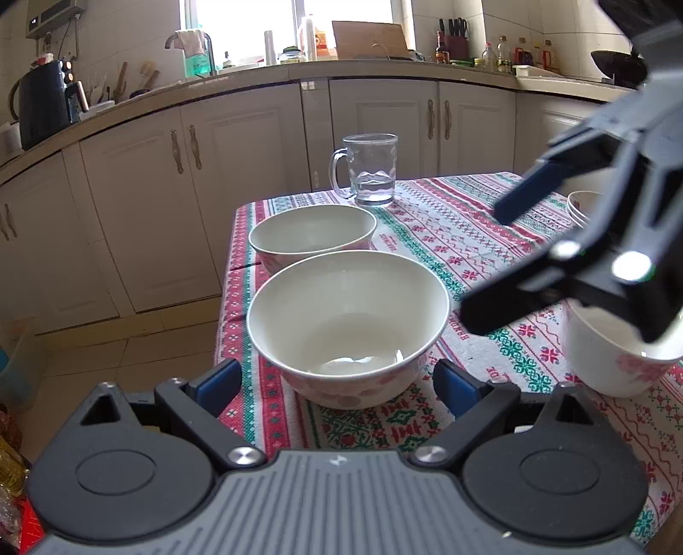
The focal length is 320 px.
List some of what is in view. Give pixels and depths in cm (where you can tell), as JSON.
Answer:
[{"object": "glass mug", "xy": [369, 169]}, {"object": "striped tablecloth", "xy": [461, 239], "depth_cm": 33.4}]

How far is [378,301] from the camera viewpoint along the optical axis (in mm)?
209

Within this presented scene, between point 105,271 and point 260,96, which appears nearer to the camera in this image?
point 260,96

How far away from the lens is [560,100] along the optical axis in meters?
0.73

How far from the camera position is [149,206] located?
864 mm

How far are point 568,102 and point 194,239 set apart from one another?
52.58 inches

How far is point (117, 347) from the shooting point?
1024mm

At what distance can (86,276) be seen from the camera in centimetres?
90.3

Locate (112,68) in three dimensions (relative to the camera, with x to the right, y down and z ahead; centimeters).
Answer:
(-98.8, -95.7, 86.1)

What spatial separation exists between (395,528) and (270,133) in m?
0.98

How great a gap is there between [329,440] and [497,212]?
0.15 m

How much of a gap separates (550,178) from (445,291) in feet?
0.29

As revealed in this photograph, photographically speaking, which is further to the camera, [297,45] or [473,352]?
[297,45]

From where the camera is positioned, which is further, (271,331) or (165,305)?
(165,305)

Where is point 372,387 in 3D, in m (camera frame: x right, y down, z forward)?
(0.015, 0.044, 0.135)

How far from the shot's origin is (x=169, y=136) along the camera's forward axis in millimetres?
774

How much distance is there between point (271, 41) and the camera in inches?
39.44

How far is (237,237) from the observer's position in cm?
39.4
